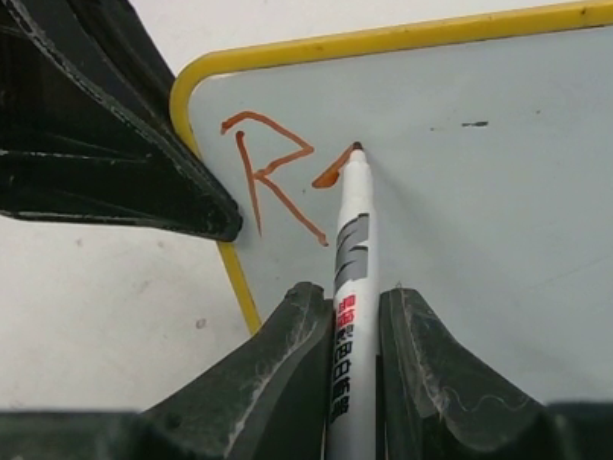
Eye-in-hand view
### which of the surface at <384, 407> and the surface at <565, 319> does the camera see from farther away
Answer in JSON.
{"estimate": "surface at <565, 319>"}

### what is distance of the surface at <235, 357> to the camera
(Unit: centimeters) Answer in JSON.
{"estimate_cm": 9.9}

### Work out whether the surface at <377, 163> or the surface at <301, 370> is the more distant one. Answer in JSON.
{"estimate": "surface at <377, 163>"}

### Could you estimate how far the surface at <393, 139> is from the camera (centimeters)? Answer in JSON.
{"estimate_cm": 19.4}

